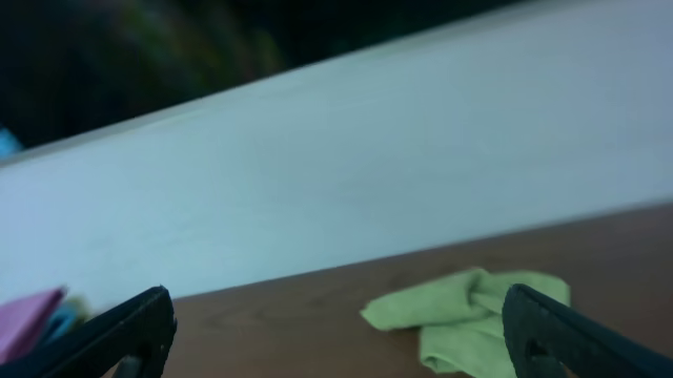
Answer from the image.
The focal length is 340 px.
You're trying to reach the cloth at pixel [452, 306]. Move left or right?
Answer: right
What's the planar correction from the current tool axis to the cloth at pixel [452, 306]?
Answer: 15.4 centimeters right, 25.5 centimeters down
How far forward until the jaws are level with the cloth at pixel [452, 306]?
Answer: 27.0 centimeters
